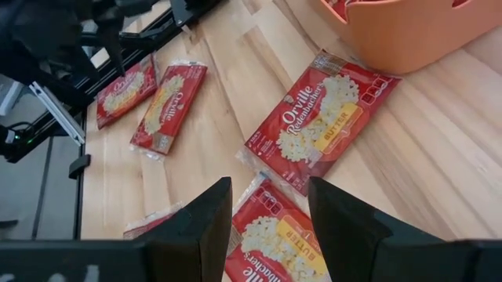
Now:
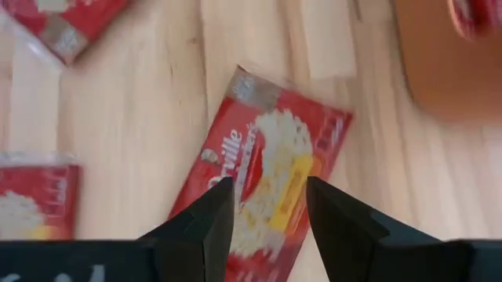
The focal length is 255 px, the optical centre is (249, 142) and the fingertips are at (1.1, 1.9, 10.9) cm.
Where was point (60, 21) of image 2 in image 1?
[159, 134]
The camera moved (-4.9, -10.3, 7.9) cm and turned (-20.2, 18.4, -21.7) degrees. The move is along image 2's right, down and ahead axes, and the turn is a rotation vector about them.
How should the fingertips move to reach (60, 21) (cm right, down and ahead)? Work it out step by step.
Match in image 1: (159, 134)
Lens distortion: small
Corrected for the turn = (159, 134) rotated by (20.2, -18.4, 21.7) degrees = (68, -36)
Shift in y = -36 - 21 = -57 px
Pixels from centre = -36 - 142 = -178 px
Depth = (focal length * move down - pixels from centre * move ahead) / shift = (255 * (-10.3) - (-178) * 7.9) / (-57) = (-2626.5 - (-1406.2)) / (-57) = -1220.3 / (-57) = 21.4 cm
Right of the camera: about -16.0 cm
Down from the camera: about -10.3 cm
Offset = (right, down, depth) - fingertips = (-16.0, -10.3, 21.4) - (1.1, 1.9, 10.9) = (-17.1, -12.2, 10.5) cm
Would the fingertips close on that exact spot? no
